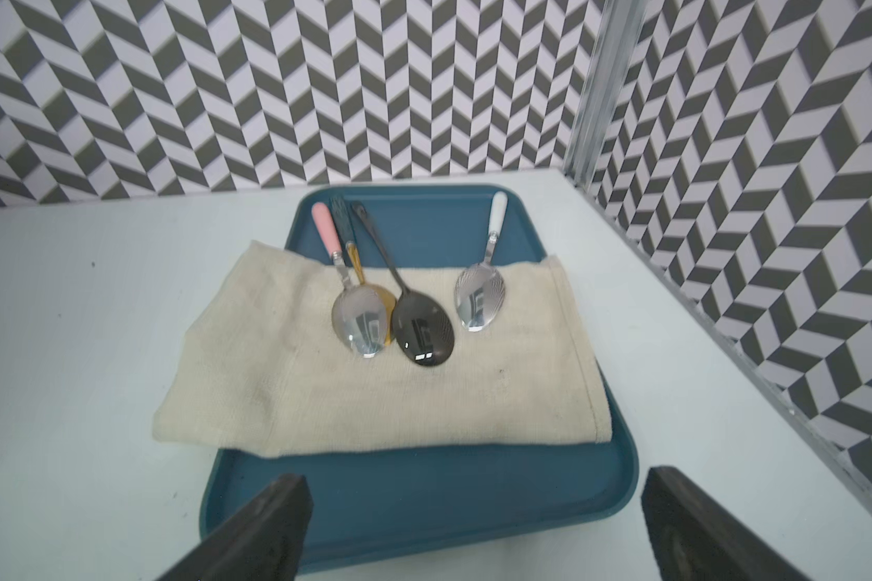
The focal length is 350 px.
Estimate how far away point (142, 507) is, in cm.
17.2
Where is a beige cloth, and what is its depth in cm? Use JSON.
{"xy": [388, 388], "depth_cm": 21.0}
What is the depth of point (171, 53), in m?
0.33
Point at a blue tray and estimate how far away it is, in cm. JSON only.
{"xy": [415, 497], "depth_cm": 17.7}
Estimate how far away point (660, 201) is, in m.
0.38
